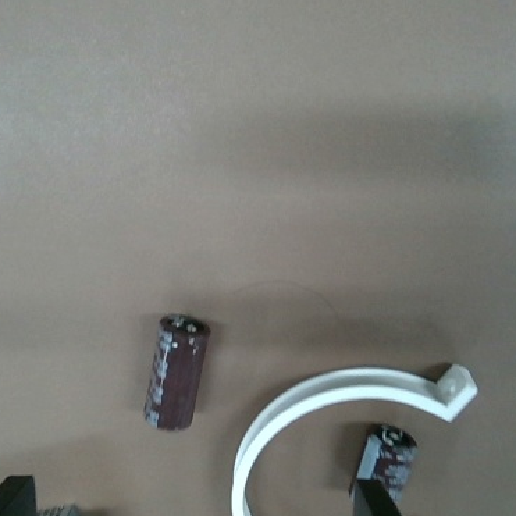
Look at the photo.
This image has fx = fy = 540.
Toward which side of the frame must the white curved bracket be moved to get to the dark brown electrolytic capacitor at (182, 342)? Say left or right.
Left.

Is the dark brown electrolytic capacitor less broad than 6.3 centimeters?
Yes.

